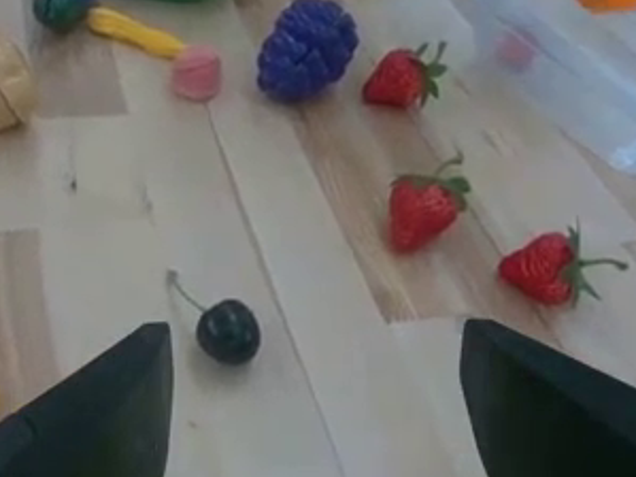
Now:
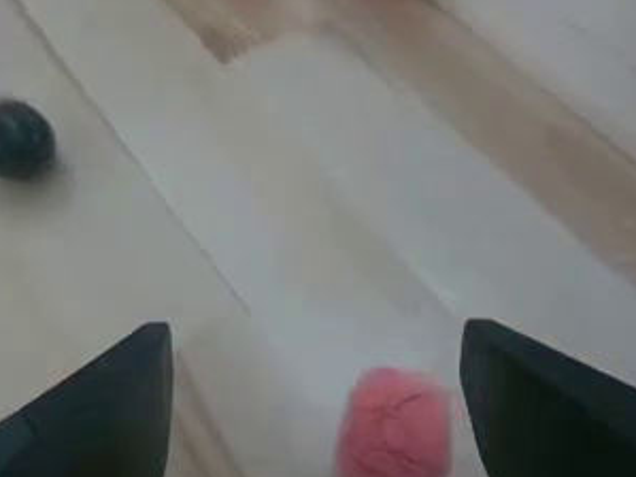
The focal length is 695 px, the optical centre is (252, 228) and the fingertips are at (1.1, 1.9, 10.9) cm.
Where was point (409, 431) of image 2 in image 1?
out of view
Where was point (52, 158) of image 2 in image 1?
[253, 356]
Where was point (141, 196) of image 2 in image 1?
[306, 410]
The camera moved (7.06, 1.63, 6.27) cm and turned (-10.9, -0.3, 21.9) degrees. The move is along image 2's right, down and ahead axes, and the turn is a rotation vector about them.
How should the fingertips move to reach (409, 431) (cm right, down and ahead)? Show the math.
In image 1: out of view, so can't triangulate
Estimated depth ≈ 14.3 cm
Right of the camera = (x - centre x) · depth / focal length = (409 - 252) · 14.3 / 695 = 3.2 cm
Down from the camera = (y - centre y) · depth / focal length = (431 - 228) · 14.3 / 695 = 4.2 cm
Offset = (right, down, depth) - fingertips = (3.2, 4.2, 14.3) - (1.1, 1.9, 10.9) = (2.1, 2.3, 3.4) cm
Would closing now pinch that exact spot? no
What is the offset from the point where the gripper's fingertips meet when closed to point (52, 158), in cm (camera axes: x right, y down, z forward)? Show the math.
In image 1: (253, 356)
Lens distortion: small
Without the rotation = (253, 356) rotated by (10.9, 0.3, -21.9) degrees = (279, 215)
Shift in x = 279 - 52 = 227 px
Pixels from centre = 279 - 252 = 27 px
Depth = (focal length · move right - pixels from centre · move ahead) / shift = (695 · 7.06 - 27 · 6.27) / 227 = (4906.7 - 169.29) / 227 = 4737.41 / 227 = 20.9 cm
Right of the camera = (x - centre x) · depth / focal length = (52 - 252) · 20.9 / 695 = -6.0 cm
Down from the camera = (y - centre y) · depth / focal length = (158 - 228) · 20.9 / 695 = -2.1 cm
Offset = (right, down, depth) - fingertips = (-6.0, -2.1, 20.9) - (1.1, 1.9, 10.9) = (-7.1, -4.0, 10.0) cm
Would closing now pinch that exact spot? no
